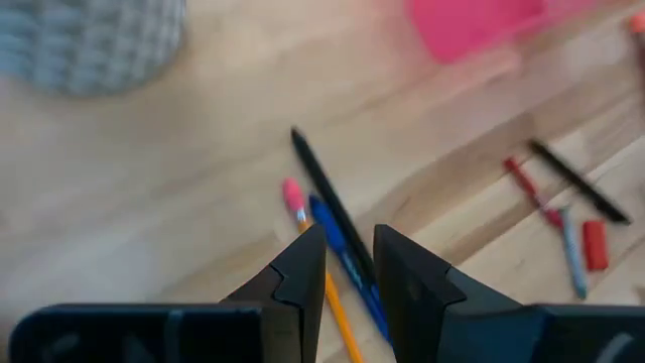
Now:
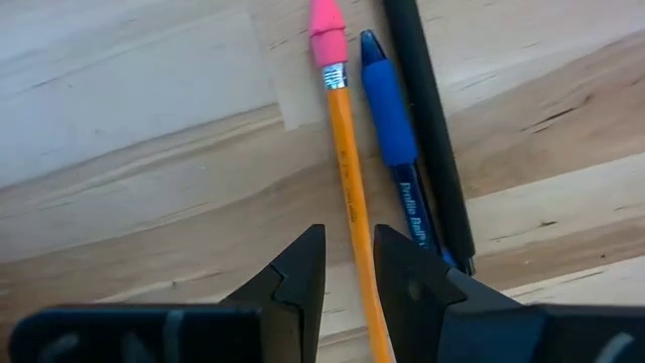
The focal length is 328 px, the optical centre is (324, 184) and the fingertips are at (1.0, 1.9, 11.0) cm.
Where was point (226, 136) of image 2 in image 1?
[249, 254]
